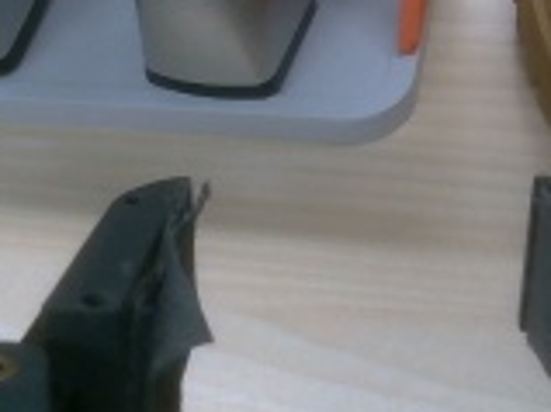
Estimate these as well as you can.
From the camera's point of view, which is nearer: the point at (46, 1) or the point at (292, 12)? The point at (292, 12)
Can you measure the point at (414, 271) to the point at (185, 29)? 0.10 metres
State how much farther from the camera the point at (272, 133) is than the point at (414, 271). 0.04 metres
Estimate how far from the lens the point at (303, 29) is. 0.26 metres
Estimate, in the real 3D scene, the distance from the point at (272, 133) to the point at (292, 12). 0.04 metres
